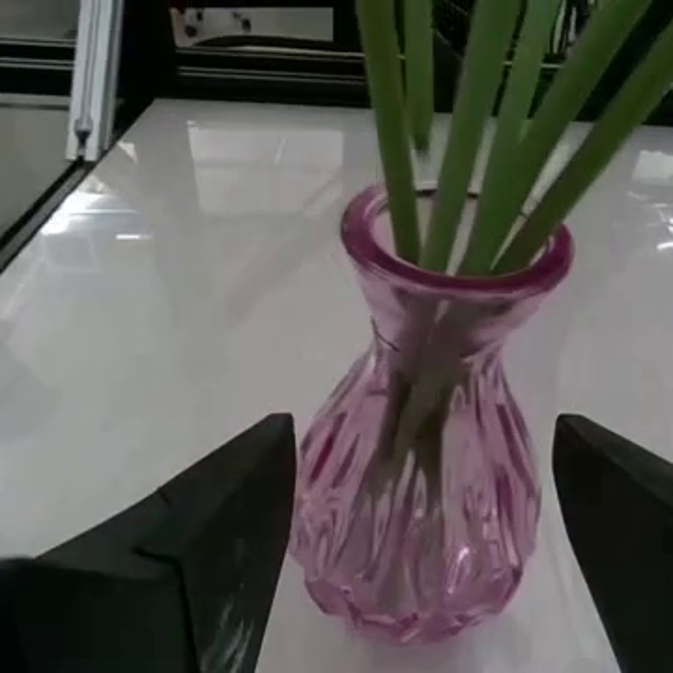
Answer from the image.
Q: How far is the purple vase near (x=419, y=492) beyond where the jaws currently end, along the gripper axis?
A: 0.7 cm
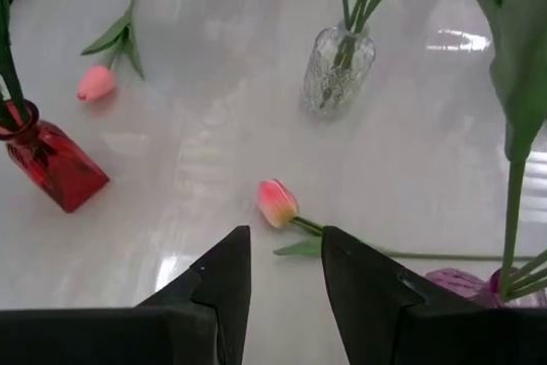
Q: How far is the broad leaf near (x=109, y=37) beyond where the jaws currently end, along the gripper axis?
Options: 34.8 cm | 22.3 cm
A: 34.8 cm
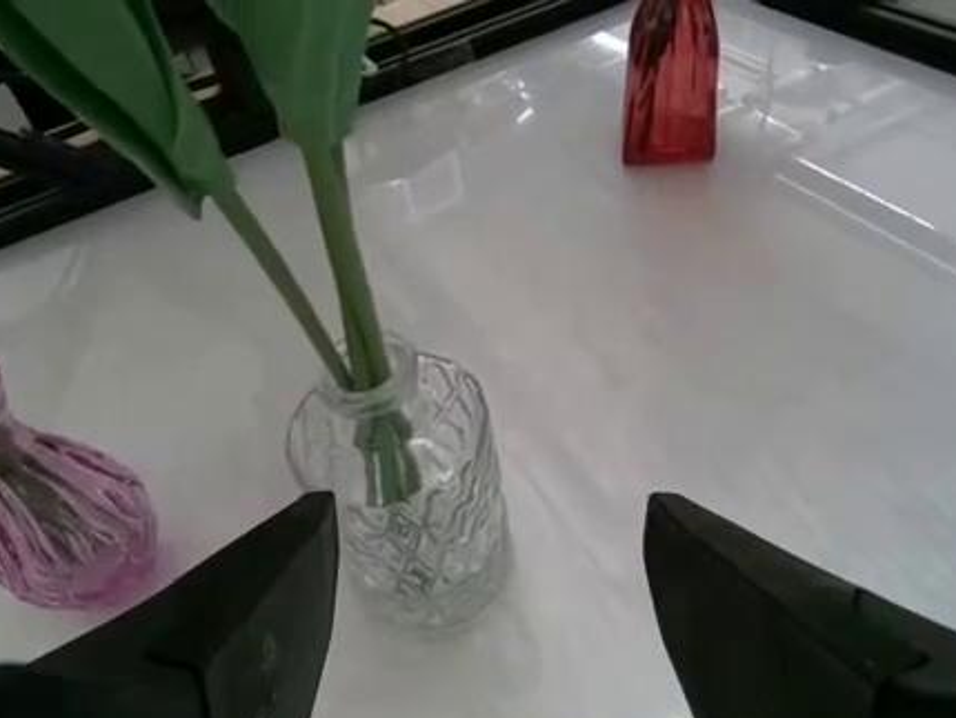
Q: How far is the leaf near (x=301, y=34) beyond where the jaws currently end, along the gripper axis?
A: 1.2 cm
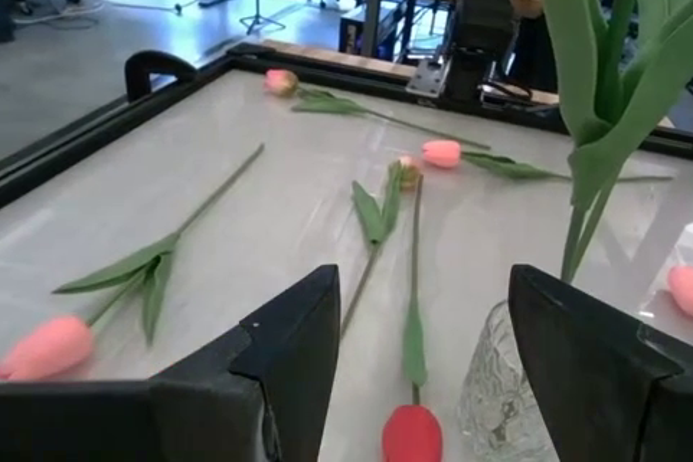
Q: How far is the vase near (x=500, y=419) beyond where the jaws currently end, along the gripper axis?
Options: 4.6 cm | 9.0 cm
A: 9.0 cm
